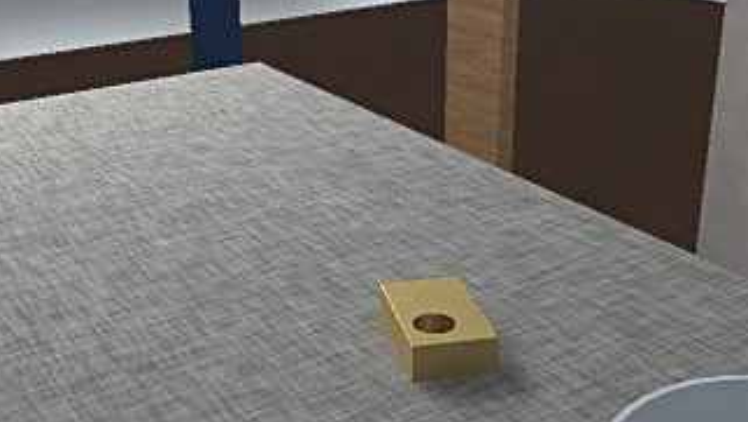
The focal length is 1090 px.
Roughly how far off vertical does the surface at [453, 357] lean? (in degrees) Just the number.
0
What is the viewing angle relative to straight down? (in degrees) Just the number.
68
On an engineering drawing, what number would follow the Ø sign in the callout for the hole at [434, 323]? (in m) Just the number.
0.020
